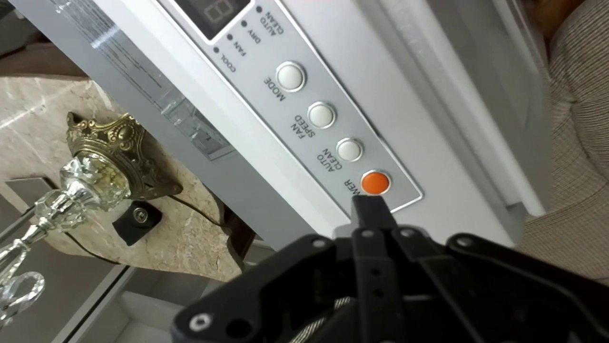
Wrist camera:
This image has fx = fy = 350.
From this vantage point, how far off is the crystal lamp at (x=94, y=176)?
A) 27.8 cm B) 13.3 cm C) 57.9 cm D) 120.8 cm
C
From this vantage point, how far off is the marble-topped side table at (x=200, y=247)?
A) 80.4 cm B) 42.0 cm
A
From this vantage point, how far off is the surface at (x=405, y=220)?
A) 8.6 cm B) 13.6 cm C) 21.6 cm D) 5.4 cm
C
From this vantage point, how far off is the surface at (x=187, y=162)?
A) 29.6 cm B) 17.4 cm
A
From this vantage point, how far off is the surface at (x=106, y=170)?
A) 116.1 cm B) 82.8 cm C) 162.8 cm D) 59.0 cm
D
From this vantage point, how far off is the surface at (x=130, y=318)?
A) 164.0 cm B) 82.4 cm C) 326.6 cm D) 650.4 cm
A
